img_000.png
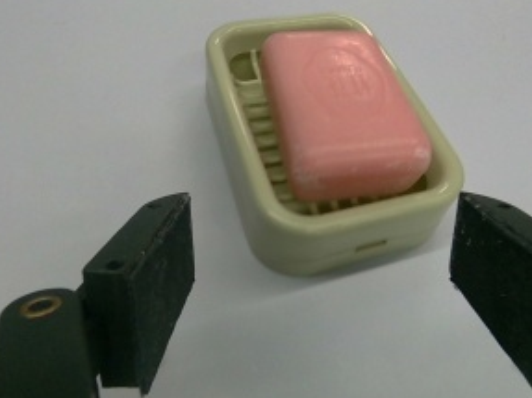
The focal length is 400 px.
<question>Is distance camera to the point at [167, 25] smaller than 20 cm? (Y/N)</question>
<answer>N</answer>
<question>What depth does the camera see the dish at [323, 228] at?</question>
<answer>Approximately 13.8 cm.</answer>
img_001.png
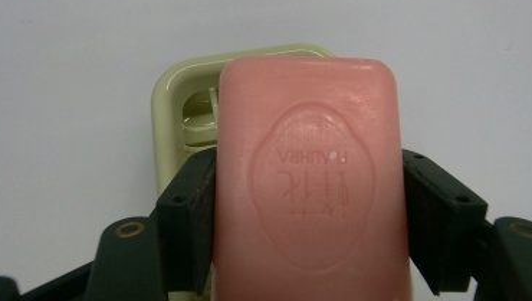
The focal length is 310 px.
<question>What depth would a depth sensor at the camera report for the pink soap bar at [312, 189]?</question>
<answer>Looks like 7.8 cm.</answer>
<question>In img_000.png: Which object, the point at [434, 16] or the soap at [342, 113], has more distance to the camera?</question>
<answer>The more distant is the point at [434, 16].</answer>
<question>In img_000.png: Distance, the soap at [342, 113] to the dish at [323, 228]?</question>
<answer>Around 4.2 cm, point to point.</answer>
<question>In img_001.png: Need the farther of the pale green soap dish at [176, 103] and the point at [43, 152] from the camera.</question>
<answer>The point at [43, 152], by depth.</answer>
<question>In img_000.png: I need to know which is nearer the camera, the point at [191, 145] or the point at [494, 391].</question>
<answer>The point at [494, 391].</answer>
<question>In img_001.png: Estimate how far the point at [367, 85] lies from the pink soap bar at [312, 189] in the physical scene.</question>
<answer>Approximately 3.2 cm.</answer>
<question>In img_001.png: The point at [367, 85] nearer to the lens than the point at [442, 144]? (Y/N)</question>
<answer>Y</answer>
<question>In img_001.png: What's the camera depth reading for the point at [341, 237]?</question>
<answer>7.7 cm or so.</answer>
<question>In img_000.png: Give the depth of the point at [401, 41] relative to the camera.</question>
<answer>It's roughly 24.9 cm from the lens.</answer>
